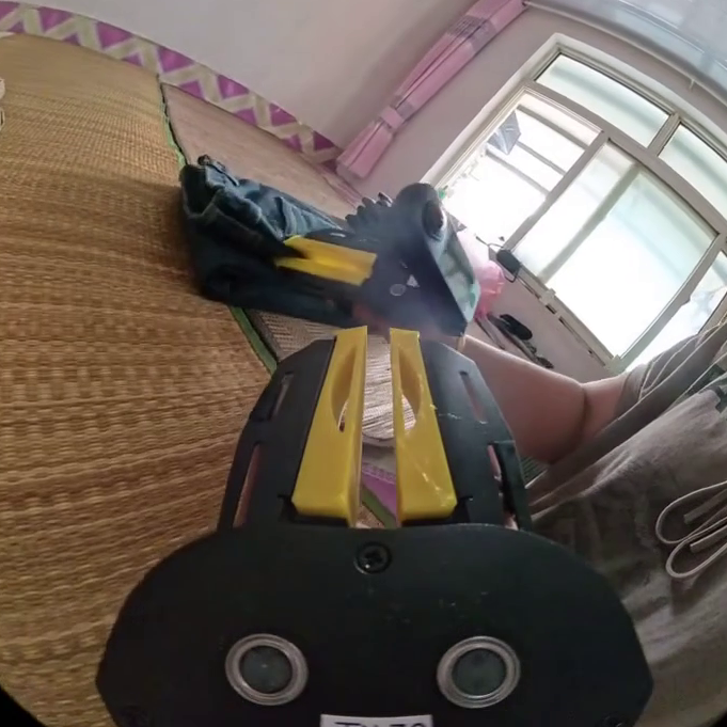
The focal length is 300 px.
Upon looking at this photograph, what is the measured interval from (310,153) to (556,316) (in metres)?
2.406

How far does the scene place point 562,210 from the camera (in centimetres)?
167.8

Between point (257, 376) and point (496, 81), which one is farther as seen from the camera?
point (496, 81)

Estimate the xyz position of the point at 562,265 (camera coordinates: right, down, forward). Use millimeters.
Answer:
(1393, -659, 1748)

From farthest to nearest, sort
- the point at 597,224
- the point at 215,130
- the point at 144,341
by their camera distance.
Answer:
1. the point at 597,224
2. the point at 215,130
3. the point at 144,341

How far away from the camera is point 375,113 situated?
84.80 inches

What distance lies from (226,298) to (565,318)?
6.875 ft

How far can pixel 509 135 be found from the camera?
5.999 feet

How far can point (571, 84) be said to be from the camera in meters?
1.396

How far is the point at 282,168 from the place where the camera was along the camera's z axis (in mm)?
1131

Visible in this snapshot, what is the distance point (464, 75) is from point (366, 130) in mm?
1018

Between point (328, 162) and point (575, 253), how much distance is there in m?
2.246

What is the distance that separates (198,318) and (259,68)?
2349 mm

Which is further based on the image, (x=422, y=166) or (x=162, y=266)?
(x=422, y=166)

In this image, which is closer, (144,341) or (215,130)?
(144,341)

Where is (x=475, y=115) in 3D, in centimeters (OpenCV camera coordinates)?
(86.7, -192.1, 173.9)

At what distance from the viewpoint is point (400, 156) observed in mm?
2124

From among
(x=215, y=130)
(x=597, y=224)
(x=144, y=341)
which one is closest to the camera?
(x=144, y=341)

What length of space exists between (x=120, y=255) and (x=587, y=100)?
120.21 inches

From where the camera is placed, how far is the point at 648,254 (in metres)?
1.385

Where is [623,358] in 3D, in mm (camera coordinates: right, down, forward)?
(1720, 17, 1539)

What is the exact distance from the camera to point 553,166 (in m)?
1.673

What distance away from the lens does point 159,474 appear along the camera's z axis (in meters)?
0.160
